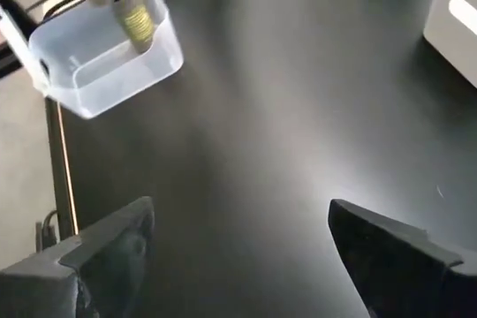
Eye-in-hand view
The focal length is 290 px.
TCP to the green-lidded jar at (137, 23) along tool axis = 36.6 centimeters
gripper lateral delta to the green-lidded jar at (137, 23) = Left by 12.8 centimeters
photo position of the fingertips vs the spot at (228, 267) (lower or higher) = Higher
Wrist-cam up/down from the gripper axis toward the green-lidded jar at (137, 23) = Up
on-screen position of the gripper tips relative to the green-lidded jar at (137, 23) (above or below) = Below
